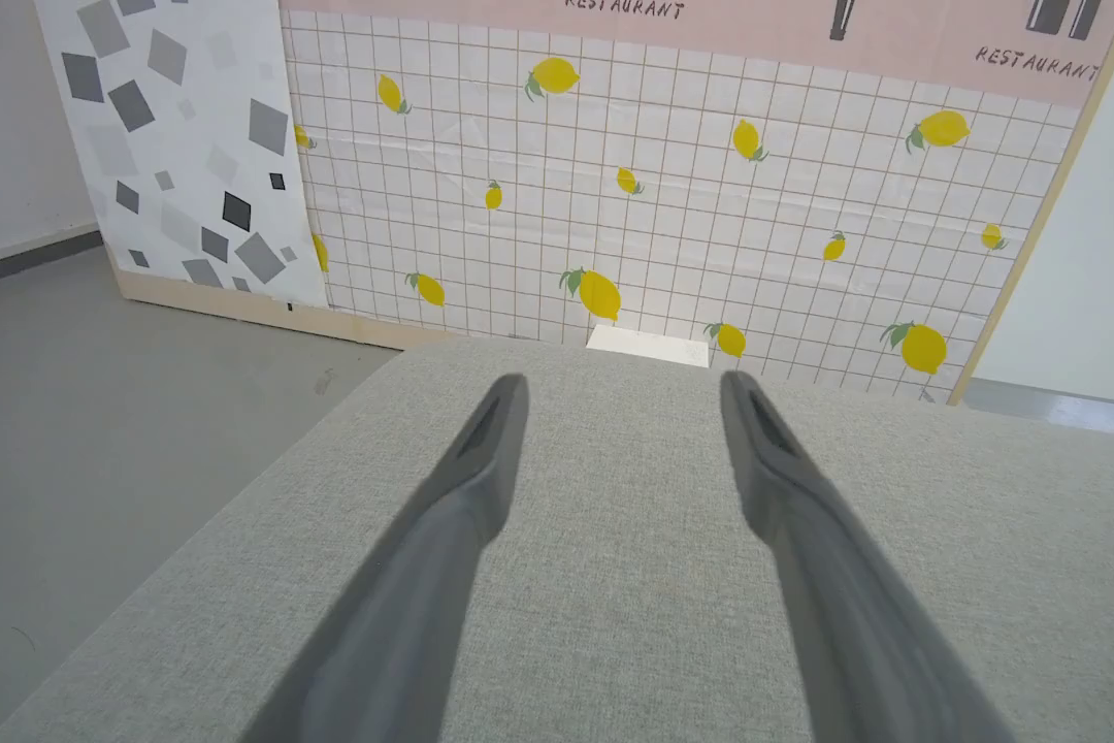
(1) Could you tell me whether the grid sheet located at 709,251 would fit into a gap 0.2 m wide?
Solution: No.
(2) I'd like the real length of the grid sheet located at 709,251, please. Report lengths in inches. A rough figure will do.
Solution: About 48 in.
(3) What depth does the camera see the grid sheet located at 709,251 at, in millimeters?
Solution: About 869 mm.
